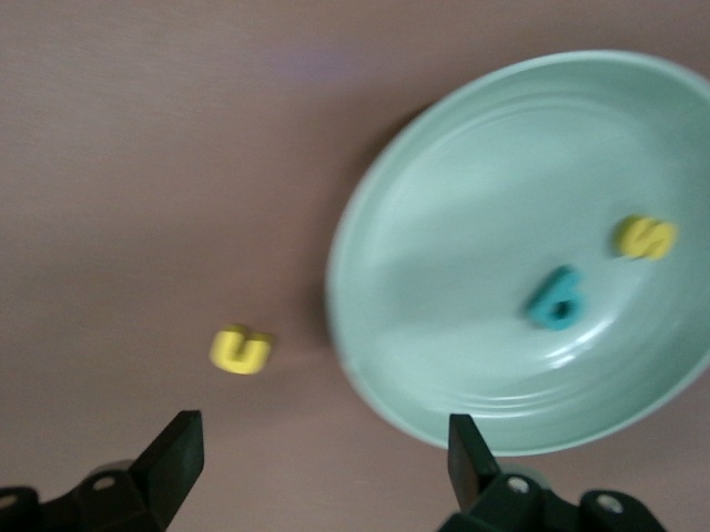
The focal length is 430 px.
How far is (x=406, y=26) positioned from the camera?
6.84 inches

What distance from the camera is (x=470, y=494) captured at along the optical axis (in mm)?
119

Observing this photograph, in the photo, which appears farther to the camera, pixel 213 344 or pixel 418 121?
pixel 213 344

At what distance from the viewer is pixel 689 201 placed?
20.1cm

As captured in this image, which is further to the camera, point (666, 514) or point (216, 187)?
point (666, 514)

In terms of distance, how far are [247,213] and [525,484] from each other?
15.5 centimetres

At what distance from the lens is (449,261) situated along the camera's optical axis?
0.211m

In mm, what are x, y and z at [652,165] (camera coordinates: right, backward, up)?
(136, -196, 47)

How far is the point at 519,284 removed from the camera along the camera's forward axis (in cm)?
21.8

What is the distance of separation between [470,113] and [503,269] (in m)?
0.079

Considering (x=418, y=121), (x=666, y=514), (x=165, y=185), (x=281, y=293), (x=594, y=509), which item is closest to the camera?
(x=594, y=509)

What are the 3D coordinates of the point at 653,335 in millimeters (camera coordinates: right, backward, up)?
(158, -227, -36)

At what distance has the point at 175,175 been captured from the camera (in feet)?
0.633

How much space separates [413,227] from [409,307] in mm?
42

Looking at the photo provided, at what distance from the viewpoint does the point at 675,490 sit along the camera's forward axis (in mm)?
287

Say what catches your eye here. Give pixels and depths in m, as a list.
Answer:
- green plate (466,155): 0.192 m

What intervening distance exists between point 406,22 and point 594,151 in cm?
10.2

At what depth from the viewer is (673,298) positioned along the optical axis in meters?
0.220
